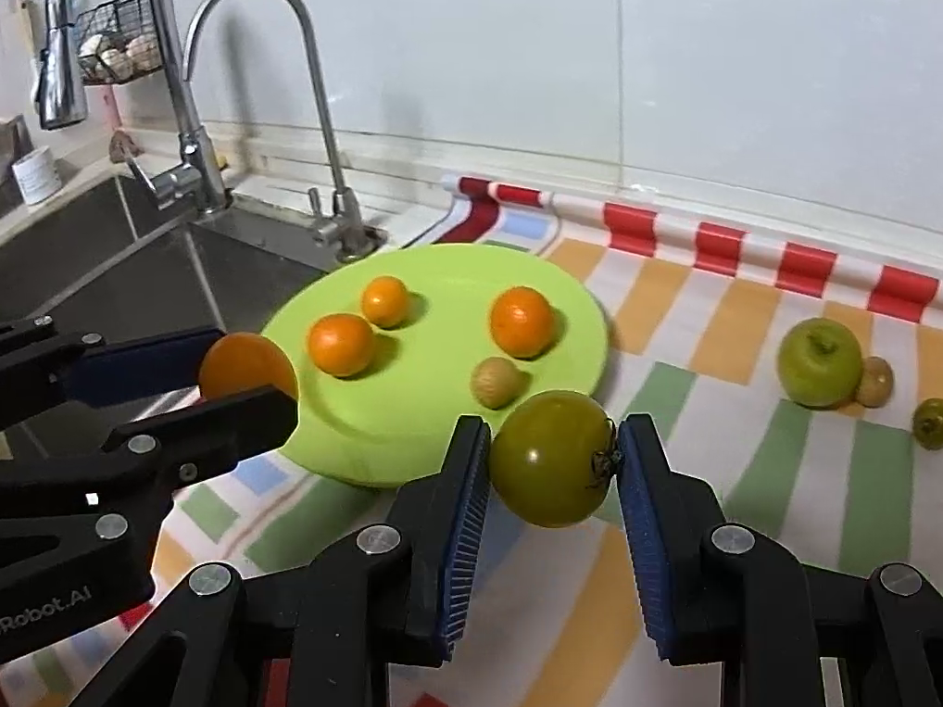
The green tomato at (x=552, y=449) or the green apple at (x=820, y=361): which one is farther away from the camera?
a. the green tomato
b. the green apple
b. the green apple
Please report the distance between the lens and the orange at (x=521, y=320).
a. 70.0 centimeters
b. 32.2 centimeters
b. 32.2 centimeters
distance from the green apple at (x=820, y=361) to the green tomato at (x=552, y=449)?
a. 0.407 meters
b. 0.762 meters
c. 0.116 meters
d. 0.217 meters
d. 0.217 meters
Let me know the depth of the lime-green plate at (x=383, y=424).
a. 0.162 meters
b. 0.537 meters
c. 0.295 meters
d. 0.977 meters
c. 0.295 meters
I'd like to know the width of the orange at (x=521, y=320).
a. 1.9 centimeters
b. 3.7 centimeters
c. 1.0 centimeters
b. 3.7 centimeters
